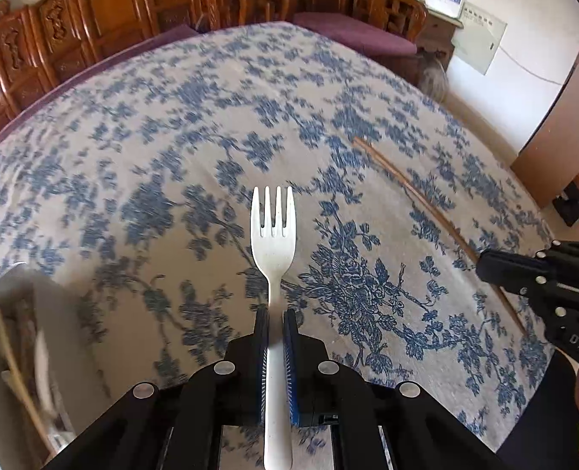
Question: What's the z-distance of the spot at column 249, row 450 from the camera in centimetres? Leave out the unit.
Answer: 11.8

Question: For this image, determine the depth of the spot at column 191, row 369. Measure in centimetres. Leave out the unit.
Answer: 14.1

Question: Which of the spot at column 192, row 134 or the spot at column 219, row 37 is the shorter distance from the camera?
Answer: spot at column 192, row 134

